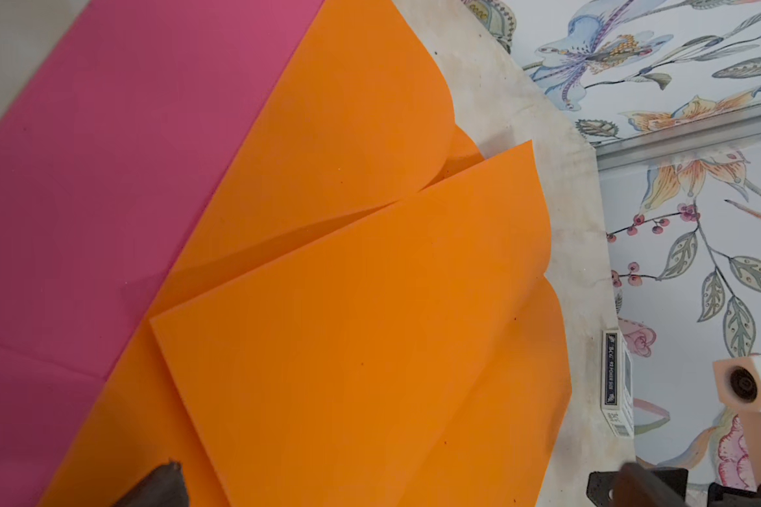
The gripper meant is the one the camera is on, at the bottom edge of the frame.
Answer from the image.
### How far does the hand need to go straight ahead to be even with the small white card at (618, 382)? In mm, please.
Approx. 286 millimeters

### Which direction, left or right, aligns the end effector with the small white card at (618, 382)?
Right

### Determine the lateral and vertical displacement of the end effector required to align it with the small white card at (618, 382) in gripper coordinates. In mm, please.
231 millimeters right, 243 millimeters down

